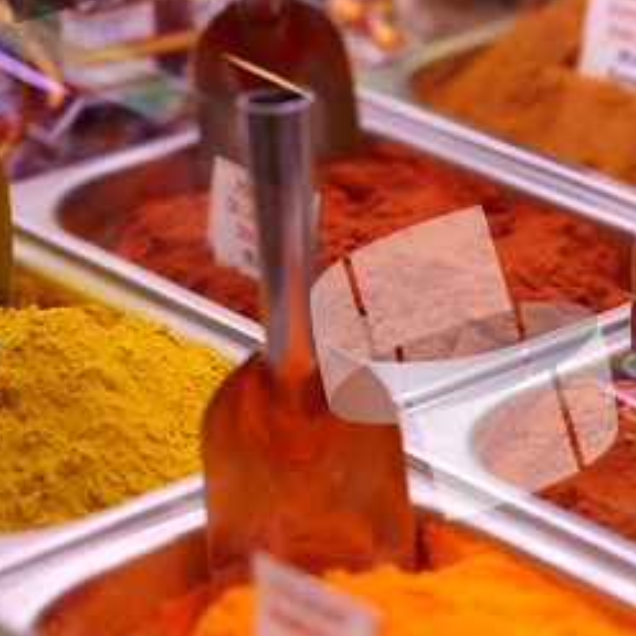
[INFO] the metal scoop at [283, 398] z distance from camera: 74.5 centimetres
